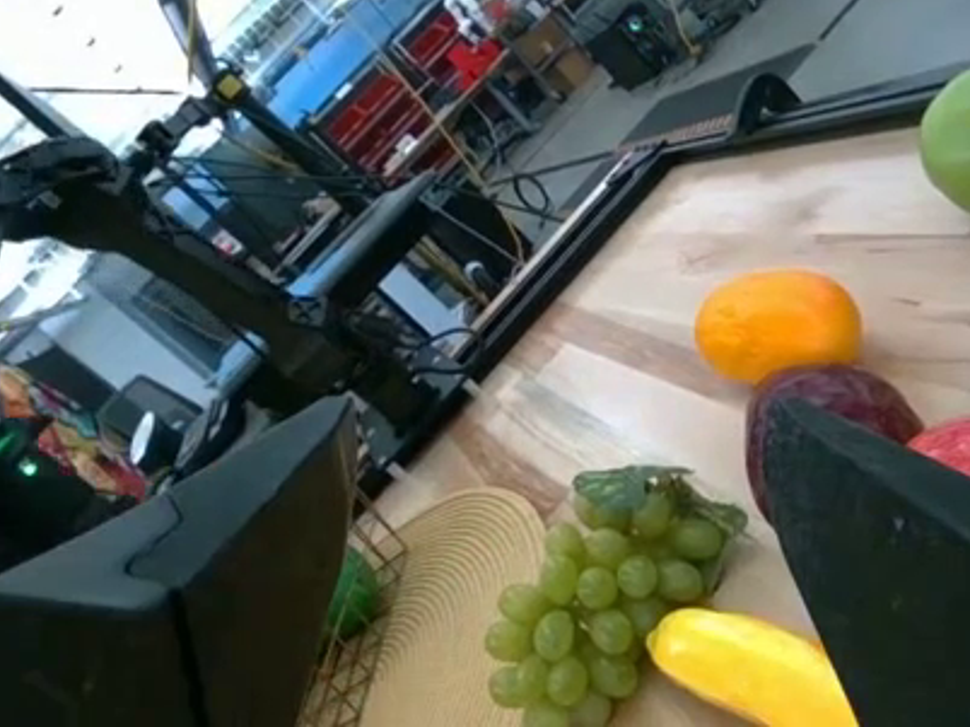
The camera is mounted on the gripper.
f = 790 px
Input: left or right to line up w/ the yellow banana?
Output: Right.
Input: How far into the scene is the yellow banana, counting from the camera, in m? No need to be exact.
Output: 0.25 meters.
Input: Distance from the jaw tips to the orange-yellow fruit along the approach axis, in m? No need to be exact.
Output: 0.25 meters.
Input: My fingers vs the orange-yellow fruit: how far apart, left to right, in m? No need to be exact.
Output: 0.13 meters right.
